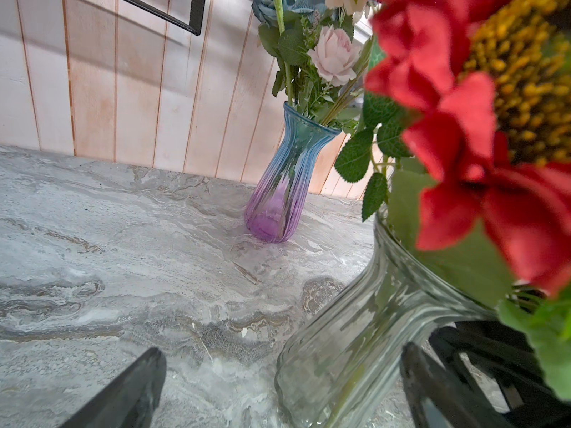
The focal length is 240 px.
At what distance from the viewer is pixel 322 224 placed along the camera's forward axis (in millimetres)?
579

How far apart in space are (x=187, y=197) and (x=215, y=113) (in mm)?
187

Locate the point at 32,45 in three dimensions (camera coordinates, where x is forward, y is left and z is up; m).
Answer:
(0.367, 0.388, 0.242)

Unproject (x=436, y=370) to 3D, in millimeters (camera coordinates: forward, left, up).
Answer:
(78, -49, -48)

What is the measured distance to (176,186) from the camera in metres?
0.479

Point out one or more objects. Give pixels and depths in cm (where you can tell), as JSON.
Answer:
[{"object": "blue-to-purple vase", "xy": [280, 184], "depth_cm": 40.7}, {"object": "clear glass vase", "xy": [353, 333]}]

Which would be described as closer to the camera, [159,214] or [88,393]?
[88,393]

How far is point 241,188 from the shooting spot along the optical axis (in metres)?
0.570

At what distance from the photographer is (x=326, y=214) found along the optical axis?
2.067 ft

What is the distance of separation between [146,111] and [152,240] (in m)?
0.267

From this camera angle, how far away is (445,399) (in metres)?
0.071

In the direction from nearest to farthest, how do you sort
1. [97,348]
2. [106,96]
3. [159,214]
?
[97,348]
[159,214]
[106,96]

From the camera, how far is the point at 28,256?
26.6 centimetres

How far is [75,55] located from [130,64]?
0.077 metres

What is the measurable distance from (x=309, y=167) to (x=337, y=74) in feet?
0.473

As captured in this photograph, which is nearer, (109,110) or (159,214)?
(159,214)

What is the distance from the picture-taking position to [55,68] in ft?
1.280

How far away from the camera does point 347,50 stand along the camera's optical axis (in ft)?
0.886
